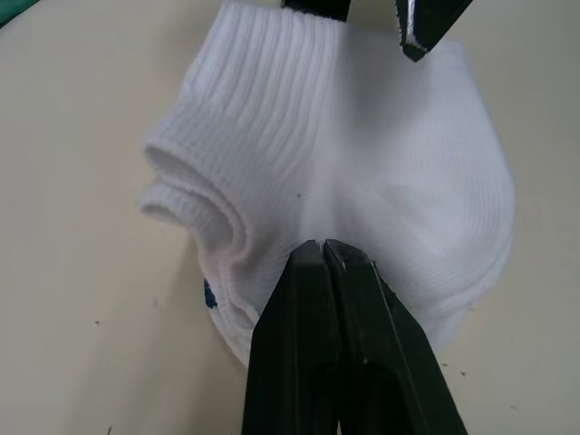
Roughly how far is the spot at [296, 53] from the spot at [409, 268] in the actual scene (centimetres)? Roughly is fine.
7
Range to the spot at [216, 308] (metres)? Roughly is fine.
0.09
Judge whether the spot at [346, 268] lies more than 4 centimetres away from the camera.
yes
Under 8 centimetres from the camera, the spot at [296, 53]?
no
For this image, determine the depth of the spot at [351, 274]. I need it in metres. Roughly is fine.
0.07
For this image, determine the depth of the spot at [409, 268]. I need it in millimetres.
93
